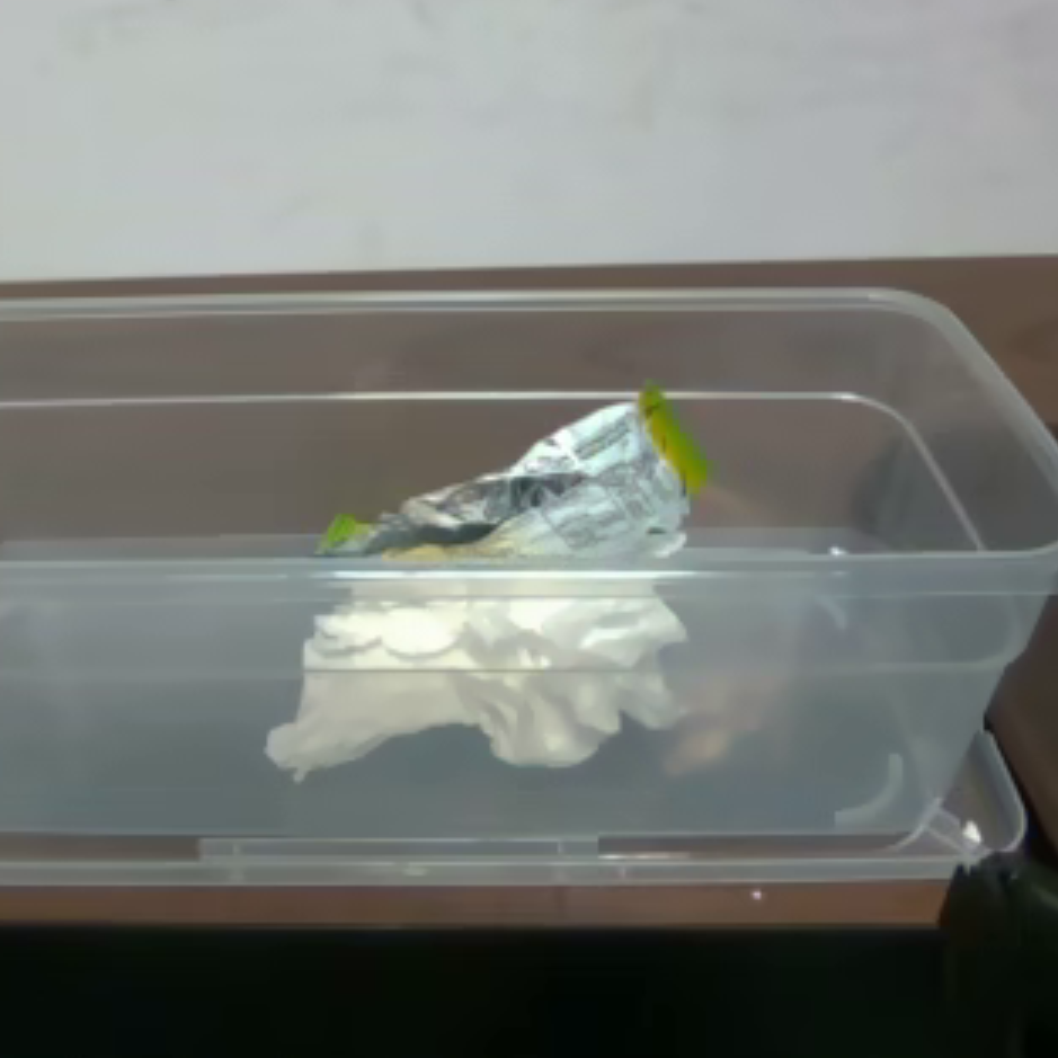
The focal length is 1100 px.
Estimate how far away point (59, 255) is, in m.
0.609
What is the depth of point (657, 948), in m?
0.228
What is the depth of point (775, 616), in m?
0.233
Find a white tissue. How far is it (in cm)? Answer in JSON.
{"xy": [529, 667], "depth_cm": 24.7}
